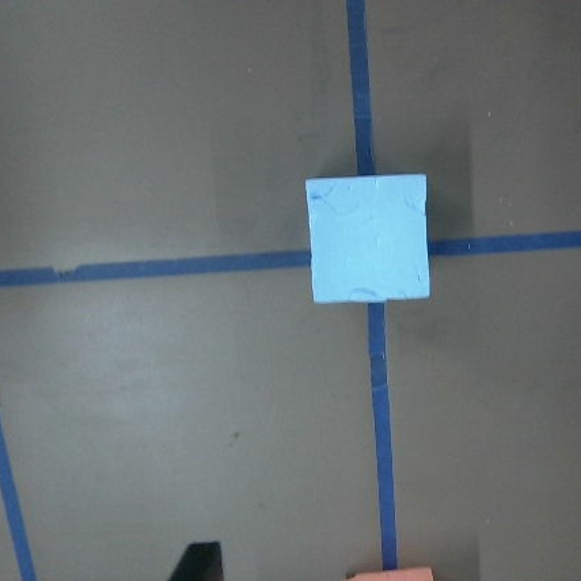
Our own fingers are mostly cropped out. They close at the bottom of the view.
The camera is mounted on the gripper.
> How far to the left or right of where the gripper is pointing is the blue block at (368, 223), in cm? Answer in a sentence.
To line the gripper up with the blue block at (368, 223), it needs to move 1.0cm left.
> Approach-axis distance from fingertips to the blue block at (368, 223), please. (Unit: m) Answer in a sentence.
In the gripper's forward direction, the gap from the tips to the blue block at (368, 223) measures 0.161m.
